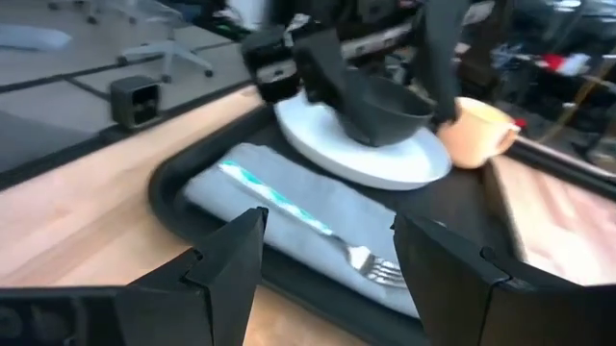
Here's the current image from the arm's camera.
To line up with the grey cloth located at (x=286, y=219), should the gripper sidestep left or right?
Left.
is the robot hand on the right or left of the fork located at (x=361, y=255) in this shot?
Left.
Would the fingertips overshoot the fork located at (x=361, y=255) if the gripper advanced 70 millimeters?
No.
